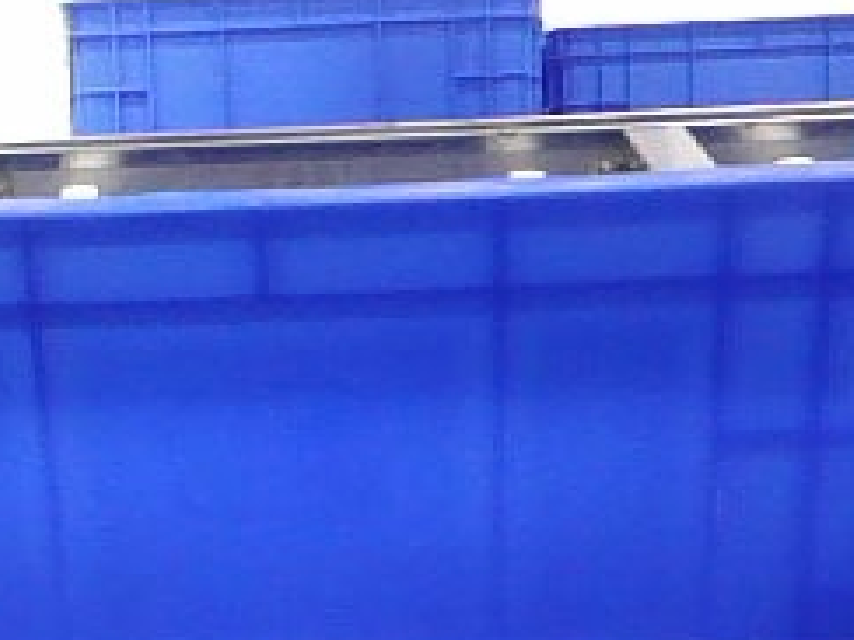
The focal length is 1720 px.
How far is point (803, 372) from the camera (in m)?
0.511
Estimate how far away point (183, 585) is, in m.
0.546
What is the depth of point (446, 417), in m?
0.520
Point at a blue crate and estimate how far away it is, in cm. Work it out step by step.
Position in the image: (379, 54)
Edge pixels: (70, 69), (538, 47)
Size in pixels = √((538 − 70)² + (69 − 47)²) = 469 px
Real size ≈ 41.9 cm
Depth = focal length × real size / size in pixels = 1720 × 41.9 / 469 = 153.7 cm
